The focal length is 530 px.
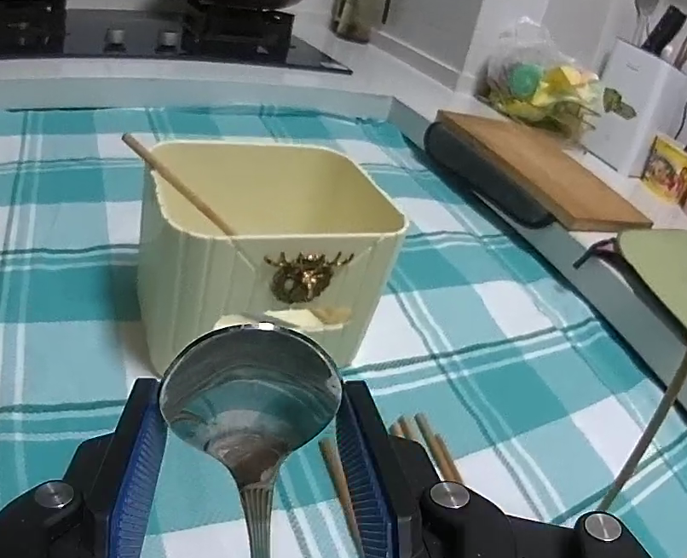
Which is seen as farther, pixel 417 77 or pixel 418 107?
pixel 417 77

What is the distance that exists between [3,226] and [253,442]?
1.412ft

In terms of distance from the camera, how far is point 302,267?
308mm

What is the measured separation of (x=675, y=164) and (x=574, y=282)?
0.52 metres

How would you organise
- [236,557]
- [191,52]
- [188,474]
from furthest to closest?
[191,52]
[188,474]
[236,557]

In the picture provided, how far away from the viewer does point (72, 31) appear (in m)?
0.78

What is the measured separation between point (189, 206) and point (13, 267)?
165mm

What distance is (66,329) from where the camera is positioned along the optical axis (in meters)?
0.34

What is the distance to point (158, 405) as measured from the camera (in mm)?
106

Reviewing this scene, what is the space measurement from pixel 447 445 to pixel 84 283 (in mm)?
309

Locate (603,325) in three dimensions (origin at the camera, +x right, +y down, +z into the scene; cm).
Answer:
(30.3, 5.5, 55.6)

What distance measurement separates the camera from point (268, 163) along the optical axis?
1.307 ft

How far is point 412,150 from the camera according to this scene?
841 millimetres

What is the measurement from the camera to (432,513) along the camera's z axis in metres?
0.08

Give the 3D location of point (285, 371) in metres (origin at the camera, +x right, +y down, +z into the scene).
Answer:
(-0.012, 0.020, 0.112)

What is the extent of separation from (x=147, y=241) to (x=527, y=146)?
63.5cm

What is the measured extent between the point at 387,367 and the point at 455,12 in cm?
88.8

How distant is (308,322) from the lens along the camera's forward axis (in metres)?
0.35

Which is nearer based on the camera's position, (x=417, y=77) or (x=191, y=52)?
(x=191, y=52)

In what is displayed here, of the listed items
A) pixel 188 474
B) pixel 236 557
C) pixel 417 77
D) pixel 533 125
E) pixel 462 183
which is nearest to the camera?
pixel 236 557

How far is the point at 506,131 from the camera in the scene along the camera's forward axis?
0.80 m

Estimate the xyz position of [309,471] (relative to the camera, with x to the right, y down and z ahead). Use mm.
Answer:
(-18, 121, 317)

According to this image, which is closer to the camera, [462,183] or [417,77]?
[462,183]
